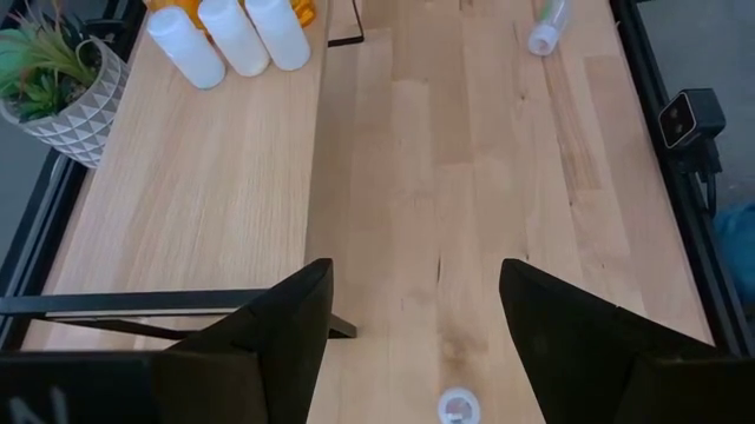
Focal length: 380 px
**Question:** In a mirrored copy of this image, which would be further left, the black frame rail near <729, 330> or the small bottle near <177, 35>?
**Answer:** the black frame rail

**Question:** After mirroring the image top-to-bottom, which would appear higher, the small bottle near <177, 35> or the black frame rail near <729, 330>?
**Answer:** the black frame rail

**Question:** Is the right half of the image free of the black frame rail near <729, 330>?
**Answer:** no

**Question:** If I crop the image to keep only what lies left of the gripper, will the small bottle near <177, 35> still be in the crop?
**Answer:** yes

